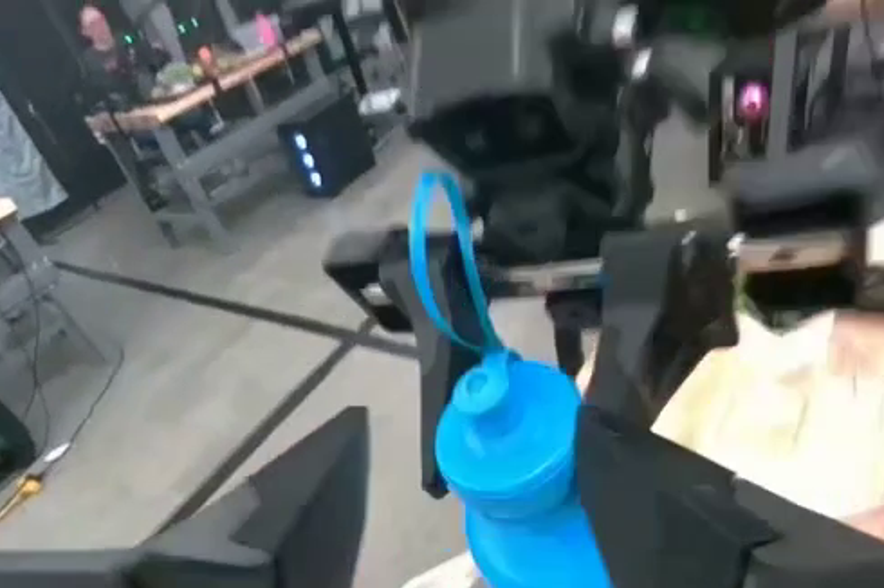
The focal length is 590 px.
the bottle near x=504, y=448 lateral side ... right
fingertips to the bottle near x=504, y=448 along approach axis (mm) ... 36
